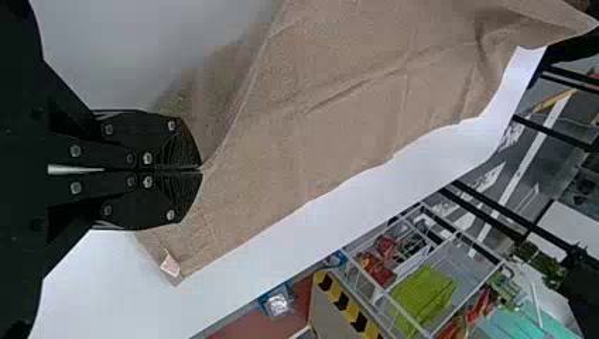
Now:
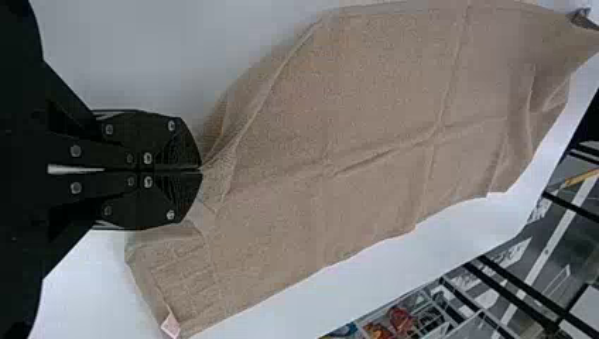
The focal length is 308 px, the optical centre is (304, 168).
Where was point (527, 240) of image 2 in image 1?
[501, 165]
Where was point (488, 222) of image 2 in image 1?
[462, 147]
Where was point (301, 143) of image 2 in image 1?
[273, 79]
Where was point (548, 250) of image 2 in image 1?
[520, 172]
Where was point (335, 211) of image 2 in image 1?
[314, 146]
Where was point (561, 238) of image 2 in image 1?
[532, 159]
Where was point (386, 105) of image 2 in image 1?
[356, 33]
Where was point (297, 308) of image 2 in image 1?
[287, 240]
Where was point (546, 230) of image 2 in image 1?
[518, 154]
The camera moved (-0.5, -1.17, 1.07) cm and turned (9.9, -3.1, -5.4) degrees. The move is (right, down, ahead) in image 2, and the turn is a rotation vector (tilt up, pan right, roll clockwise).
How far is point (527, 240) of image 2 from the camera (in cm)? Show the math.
In image 1: (501, 165)
Lens distortion: small
With the camera's turn undone = (501, 165) rotated by (-9.9, 3.1, 5.4) degrees = (526, 240)
Disparity in x = 526 − 527 = -1 px, too small to triangulate
Depth by eye ≈ 396.7 cm
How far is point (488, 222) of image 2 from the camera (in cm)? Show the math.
In image 1: (462, 147)
Lens distortion: small
With the camera's turn undone = (462, 147) rotated by (-9.9, 3.1, 5.4) degrees = (484, 217)
Disparity in y = 217 − 222 = -5 px, too small to triangulate
Depth by eye ≈ 69.6 cm
